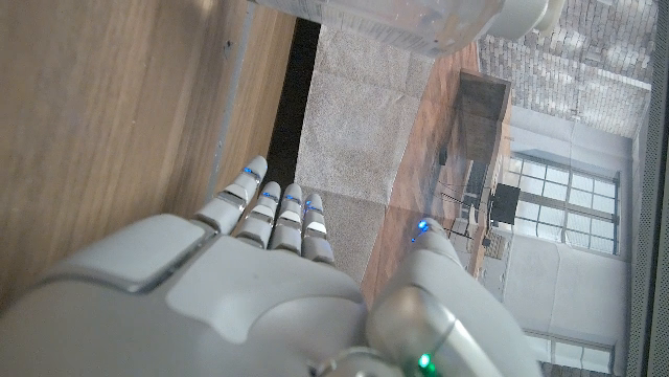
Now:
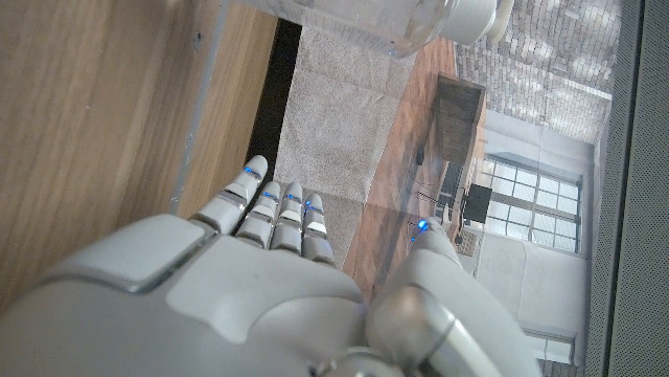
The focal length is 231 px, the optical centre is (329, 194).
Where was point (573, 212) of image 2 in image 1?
[610, 211]
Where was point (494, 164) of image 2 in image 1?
[522, 162]
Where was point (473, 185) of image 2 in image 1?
[499, 185]
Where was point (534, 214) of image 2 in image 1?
[567, 214]
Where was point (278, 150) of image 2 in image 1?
[298, 153]
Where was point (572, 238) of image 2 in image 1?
[610, 239]
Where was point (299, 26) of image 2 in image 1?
[318, 27]
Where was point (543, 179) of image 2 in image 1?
[575, 177]
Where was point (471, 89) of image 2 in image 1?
[496, 85]
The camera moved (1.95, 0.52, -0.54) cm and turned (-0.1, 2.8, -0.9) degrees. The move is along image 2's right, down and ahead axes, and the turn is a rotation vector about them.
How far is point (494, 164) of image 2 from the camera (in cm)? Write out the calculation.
Match in image 1: (522, 162)
Lens distortion: small
With the camera's turn undone = (522, 162) rotated by (0.1, -2.8, 0.9) degrees = (504, 166)
Parallax in x = 504 - 494 = 10 px
Pixels from centre = 504 - 329 = 175 px
Depth = (focal length * move right - pixels from centre * move ahead) / parallax = (231 * 1.95 - 175 * (-0.54)) / 10 = (450.45 - (-94.5)) / 10 = 544.95 / 10 = 54.5 cm
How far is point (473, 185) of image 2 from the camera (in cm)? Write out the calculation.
Match in image 1: (499, 185)
Lens distortion: small
With the camera's turn undone = (499, 185) rotated by (0.1, -2.8, 0.9) degrees = (482, 187)
Parallax in x = 482 - 473 = 9 px, too small to triangulate
Depth by eye ~ 52.5 cm
